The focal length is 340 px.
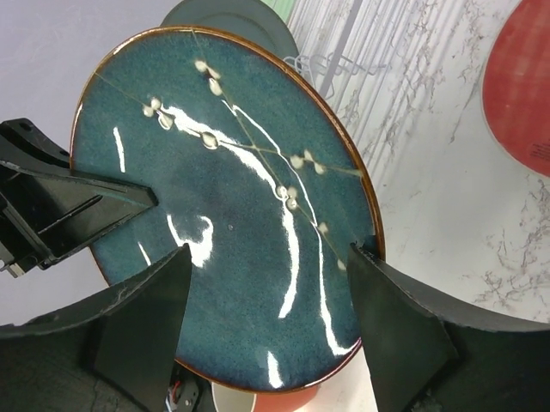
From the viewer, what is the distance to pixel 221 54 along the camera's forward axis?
153 millimetres

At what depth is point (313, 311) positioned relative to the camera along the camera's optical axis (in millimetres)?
178

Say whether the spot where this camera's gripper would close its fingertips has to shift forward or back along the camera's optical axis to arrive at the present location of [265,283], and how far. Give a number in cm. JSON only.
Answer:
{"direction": "forward", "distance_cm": 4.6}

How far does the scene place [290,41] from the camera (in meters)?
0.497

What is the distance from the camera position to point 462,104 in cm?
33.2

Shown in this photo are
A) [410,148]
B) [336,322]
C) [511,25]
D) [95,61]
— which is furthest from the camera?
[95,61]

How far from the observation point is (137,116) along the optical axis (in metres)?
0.199

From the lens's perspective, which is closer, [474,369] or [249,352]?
[474,369]

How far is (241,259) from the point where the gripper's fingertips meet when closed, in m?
0.056

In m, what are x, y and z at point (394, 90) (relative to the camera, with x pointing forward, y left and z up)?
(0.401, -0.146, 0.139)

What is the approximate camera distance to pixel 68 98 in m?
0.679

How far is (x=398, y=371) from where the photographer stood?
9.1cm

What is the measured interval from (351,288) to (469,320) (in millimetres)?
80

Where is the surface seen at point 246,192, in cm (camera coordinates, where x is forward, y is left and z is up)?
(18.5, 1.5, 0.8)

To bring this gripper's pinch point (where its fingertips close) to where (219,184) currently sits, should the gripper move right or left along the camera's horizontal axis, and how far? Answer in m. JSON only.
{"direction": "left", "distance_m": 0.029}

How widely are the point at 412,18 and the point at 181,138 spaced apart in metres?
0.357

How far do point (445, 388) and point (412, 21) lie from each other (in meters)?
0.447

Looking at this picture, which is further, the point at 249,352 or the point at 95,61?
the point at 95,61

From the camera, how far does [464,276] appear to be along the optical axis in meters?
0.296

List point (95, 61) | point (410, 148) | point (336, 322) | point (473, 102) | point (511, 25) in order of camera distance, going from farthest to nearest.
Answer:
point (95, 61), point (410, 148), point (473, 102), point (511, 25), point (336, 322)

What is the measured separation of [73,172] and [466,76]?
0.364 meters

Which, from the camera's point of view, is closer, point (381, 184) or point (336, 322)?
point (336, 322)

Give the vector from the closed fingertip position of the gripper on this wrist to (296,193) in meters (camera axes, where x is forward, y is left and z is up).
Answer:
(0.015, -0.013, 0.027)

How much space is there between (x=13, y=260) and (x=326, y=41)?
49.4 cm

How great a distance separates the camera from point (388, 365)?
0.098 meters

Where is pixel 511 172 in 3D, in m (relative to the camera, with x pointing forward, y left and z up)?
(0.286, -0.205, 0.030)

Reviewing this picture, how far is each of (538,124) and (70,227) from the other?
0.363m
